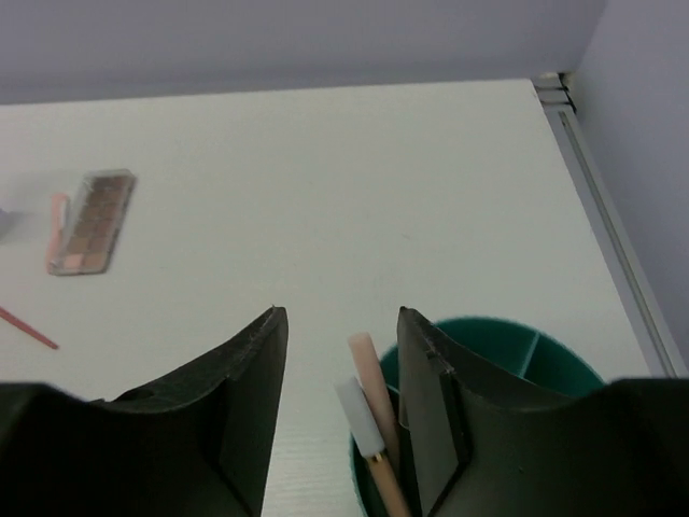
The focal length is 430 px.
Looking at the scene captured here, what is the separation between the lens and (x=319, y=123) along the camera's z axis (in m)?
0.51

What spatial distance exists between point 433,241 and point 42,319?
14.42 inches

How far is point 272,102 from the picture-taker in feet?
1.74

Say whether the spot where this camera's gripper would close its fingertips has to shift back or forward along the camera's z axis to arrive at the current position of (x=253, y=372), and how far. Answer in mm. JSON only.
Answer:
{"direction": "back", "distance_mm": 49}

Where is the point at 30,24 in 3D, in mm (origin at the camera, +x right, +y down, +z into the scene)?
(-376, -282, 508)

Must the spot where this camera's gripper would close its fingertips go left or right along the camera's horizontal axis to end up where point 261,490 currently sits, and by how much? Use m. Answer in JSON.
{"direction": "left", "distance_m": 0.021}

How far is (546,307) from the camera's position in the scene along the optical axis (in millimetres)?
360

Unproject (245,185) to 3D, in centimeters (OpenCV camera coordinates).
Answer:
(-10.2, -7.6, 45.7)

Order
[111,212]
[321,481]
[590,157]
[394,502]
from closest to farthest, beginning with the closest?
[394,502]
[321,481]
[111,212]
[590,157]

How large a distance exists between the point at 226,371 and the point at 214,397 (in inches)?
0.60

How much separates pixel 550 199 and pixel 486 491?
0.42m

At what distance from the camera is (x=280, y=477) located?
300 mm

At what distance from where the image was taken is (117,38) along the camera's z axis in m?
0.52

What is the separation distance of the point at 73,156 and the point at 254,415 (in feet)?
1.71

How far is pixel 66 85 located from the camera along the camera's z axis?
1.902 ft

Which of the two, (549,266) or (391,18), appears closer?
(549,266)

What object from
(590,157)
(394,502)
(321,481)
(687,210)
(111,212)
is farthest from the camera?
(590,157)

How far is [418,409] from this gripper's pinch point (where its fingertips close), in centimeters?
4.7

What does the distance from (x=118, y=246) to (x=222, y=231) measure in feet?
0.34

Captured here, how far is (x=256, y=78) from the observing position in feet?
1.87

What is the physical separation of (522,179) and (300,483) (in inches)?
13.91

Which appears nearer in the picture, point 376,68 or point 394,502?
point 394,502

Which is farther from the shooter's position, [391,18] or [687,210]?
[391,18]

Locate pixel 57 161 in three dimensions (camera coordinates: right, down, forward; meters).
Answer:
(-0.336, -0.114, 0.497)

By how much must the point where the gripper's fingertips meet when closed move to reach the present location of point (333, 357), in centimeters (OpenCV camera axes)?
(-0.6, 6.1, 19.8)

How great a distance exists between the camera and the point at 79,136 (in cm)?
51.8

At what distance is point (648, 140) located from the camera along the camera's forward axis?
415 mm
